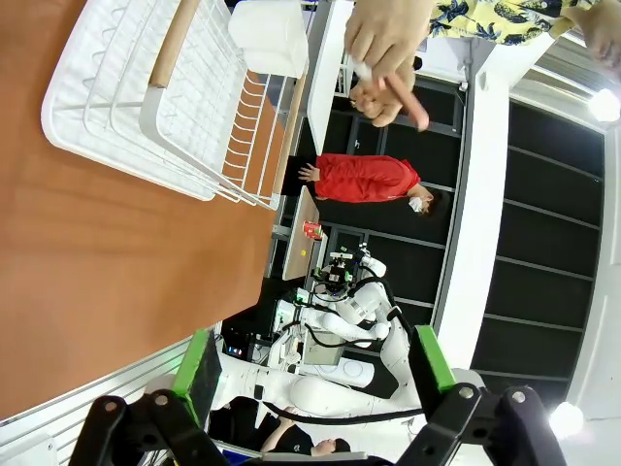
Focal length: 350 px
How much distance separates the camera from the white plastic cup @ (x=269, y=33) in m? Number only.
0.46
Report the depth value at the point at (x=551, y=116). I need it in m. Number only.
4.31
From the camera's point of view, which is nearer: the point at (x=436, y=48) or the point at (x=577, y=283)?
point at (x=577, y=283)
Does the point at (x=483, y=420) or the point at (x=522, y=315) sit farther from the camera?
point at (x=522, y=315)
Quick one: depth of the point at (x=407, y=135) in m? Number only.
5.00
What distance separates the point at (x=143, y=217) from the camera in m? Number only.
0.44
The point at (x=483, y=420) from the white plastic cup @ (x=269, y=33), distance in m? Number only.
0.52
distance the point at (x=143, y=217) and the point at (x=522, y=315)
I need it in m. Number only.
5.02
